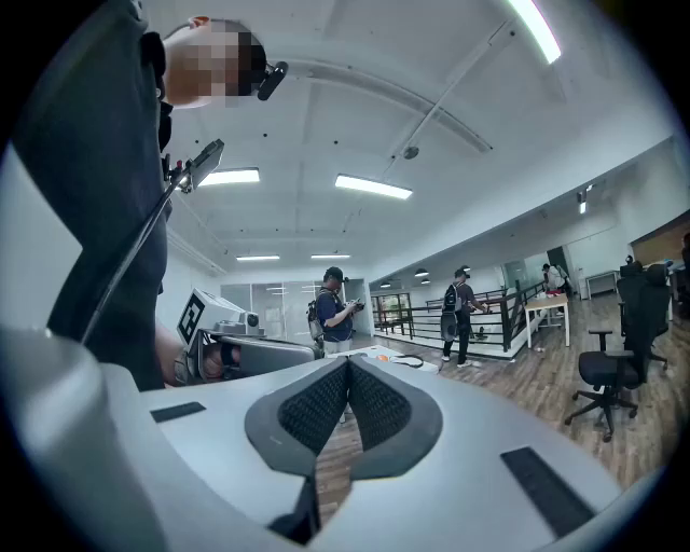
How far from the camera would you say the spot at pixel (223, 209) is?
310.4 cm
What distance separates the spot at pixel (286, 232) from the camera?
464.3 cm
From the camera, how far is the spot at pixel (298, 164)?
240.7 cm
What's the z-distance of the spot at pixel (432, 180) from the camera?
287.2 cm
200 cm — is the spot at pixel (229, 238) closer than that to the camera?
no
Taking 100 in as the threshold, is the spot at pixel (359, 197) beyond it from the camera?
yes
